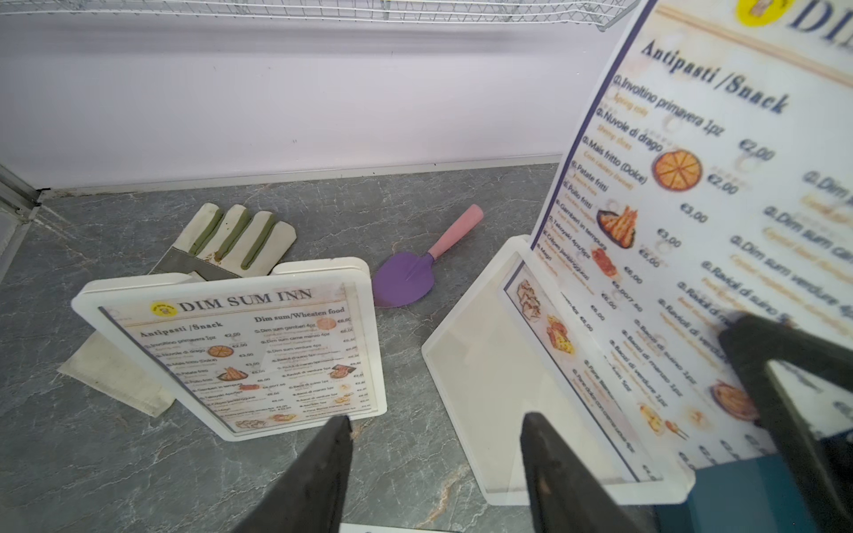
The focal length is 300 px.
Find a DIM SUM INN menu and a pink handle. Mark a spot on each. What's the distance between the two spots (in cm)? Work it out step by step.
DIM SUM INN menu: pixel (265, 354), depth: about 23.1 cm
Pink handle: pixel (469, 219), depth: about 45.7 cm
Difference in the image plane: about 22.7 cm
Depth difference = 45.7 - 23.1 = 22.6 cm
Total distance = sqrt(difference in the image plane^2 + depth difference^2) = sqrt(22.7^2 + 22.6^2) = 32.0 cm
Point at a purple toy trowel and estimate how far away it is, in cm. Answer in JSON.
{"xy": [404, 280], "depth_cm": 42.6}
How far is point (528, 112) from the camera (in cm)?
51.9
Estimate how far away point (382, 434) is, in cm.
33.6
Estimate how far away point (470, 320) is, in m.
0.282
